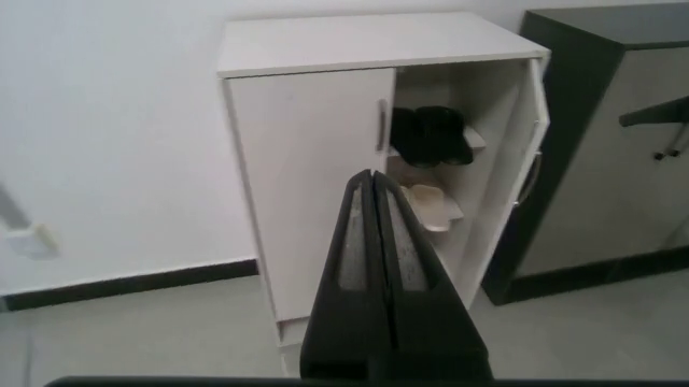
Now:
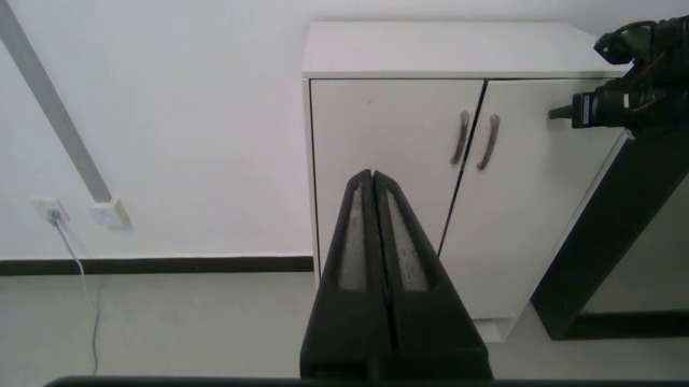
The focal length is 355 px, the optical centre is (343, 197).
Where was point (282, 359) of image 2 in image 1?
[240, 365]
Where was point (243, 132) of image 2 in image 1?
[171, 140]
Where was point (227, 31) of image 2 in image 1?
[139, 36]
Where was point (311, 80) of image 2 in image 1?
[227, 79]
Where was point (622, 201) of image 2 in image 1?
[536, 171]
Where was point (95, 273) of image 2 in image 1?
[22, 308]
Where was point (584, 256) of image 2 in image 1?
[511, 225]
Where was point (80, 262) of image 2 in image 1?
[3, 299]
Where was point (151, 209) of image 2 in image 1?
[79, 230]
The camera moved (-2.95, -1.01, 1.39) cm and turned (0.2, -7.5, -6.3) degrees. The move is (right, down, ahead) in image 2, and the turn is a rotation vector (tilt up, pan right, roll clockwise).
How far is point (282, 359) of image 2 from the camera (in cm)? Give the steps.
Same point in image 1: (240, 365)
Lens distortion: small
Without the rotation = (240, 365) rotated by (-0.2, 7.5, 6.3) degrees = (271, 352)
Disparity in x = 271 - 282 = -11 px
Pixels from centre = 271 - 343 = -72 px
Depth = (focal length * move right - pixels from centre * move ahead) / disparity = (355 * (-2.95) - (-72) * 1.39) / (-11) = (-1047.25 - (-100.08)) / (-11) = -947.17 / (-11) = 86.1 cm
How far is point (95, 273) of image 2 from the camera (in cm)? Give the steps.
Same point in image 1: (22, 308)
Lens distortion: small
Without the rotation = (22, 308) rotated by (-0.2, 7.5, 6.3) degrees = (89, 268)
Disparity in x = 89 - 95 = -6 px, too small to triangulate
Depth ≈ 102.7 cm
